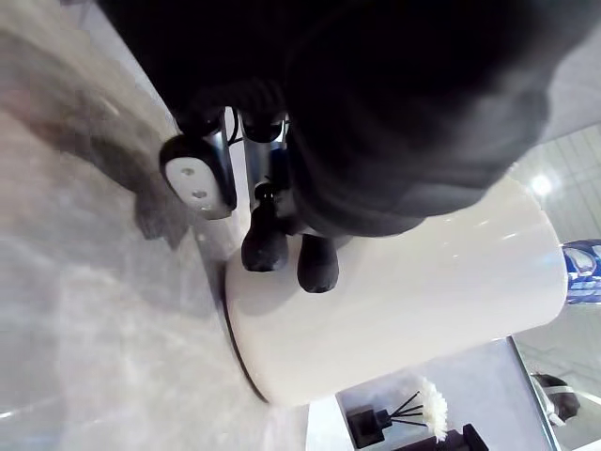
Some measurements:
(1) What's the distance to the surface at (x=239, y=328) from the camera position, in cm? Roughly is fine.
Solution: 12
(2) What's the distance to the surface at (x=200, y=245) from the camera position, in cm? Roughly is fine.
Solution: 13
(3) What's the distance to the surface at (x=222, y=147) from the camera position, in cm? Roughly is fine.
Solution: 9
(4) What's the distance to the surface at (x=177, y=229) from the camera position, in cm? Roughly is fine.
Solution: 11
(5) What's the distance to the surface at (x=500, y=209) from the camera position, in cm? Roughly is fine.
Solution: 11
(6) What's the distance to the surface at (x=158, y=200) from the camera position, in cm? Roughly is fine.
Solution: 11
